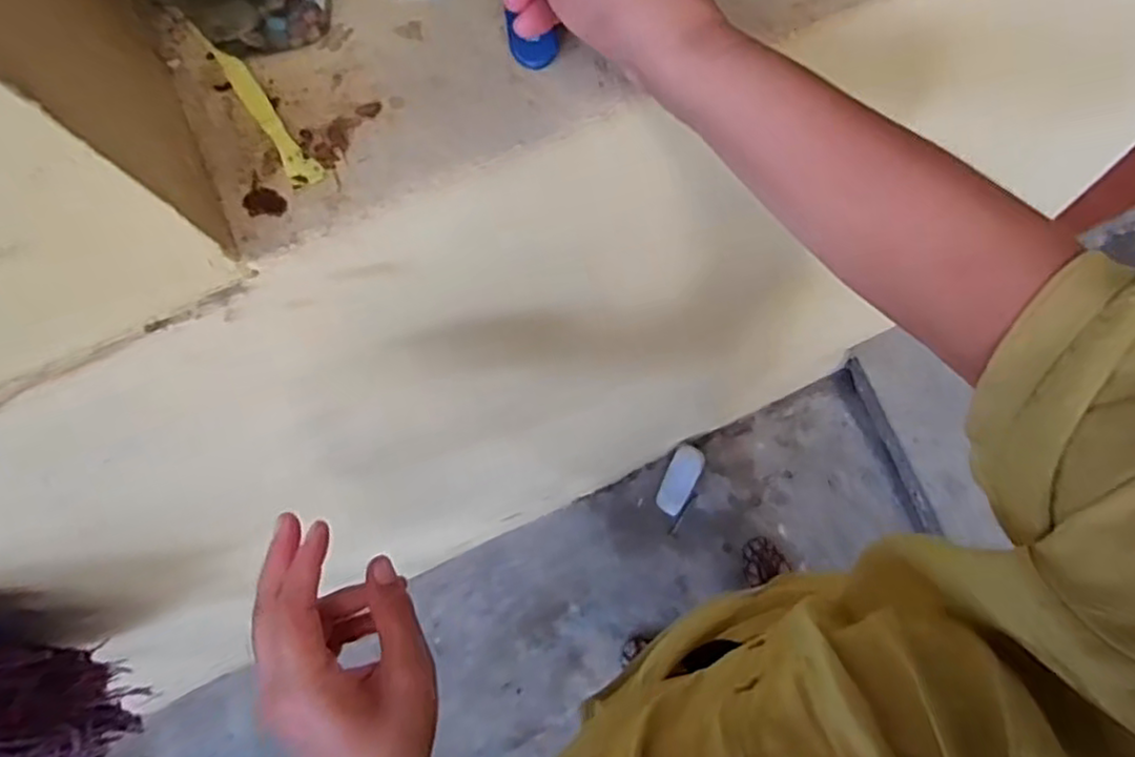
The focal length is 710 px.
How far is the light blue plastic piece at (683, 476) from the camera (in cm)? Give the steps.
Opposite edges: (695, 447), (664, 513)
Actual span ~ 14.1 cm
Span in the image = sqrt((695 - 664)**2 + (513 - 447)**2) = 73 px
Distance = focal length * actual span / span in the image = 710 * 14.1 / 73 = 137.1 cm
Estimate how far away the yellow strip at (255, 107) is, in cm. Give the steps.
Opposite edges: (191, 22), (300, 187)
Actual span ~ 9.8 cm
Span in the image = sqrt((300 - 191)**2 + (187 - 22)**2) = 198 px
Distance = focal length * actual span / span in the image = 710 * 9.8 / 198 = 35.1 cm
